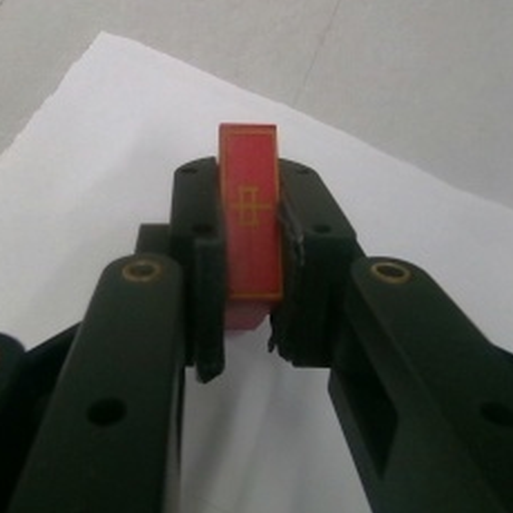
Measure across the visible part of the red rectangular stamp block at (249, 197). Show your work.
Real size ≈ 4.3 cm
Endpoints: (247, 125), (255, 323)
Size in the image = √((255 - 247)² + (323 - 125)²) = 198 px
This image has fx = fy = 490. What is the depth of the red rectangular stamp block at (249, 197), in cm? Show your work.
Distance from the camera = focal length · real size / size in the image = 490 · 4.3 / 198 = 10.6 cm
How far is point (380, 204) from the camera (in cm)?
13.4
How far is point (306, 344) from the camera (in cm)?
9.0
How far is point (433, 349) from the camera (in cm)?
6.3
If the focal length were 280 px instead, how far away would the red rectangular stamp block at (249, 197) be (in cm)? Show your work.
Distance from the camera = focal length · real size / size in the image = 280 · 4.3 / 198 = 6.1 cm
